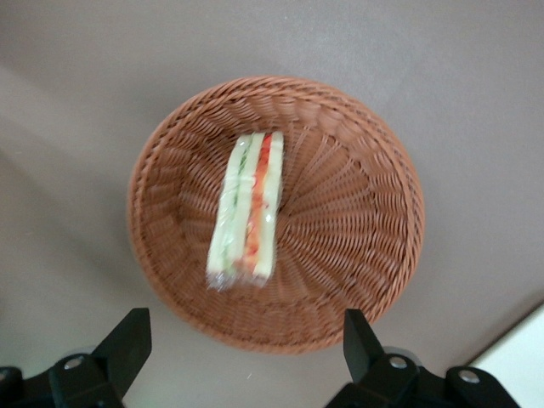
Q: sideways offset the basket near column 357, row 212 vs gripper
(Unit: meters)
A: 0.102 m right
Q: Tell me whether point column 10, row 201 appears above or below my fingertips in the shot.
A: Above
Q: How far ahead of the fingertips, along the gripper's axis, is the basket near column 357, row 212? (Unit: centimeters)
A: Around 19.4 cm
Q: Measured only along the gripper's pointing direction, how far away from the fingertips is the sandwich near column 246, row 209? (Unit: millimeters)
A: Around 120 mm
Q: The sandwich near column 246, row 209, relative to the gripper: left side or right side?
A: Left
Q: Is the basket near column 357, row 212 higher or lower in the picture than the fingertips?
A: Higher
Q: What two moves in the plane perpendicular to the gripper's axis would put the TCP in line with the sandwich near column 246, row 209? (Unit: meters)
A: 0.010 m left / 0.032 m up
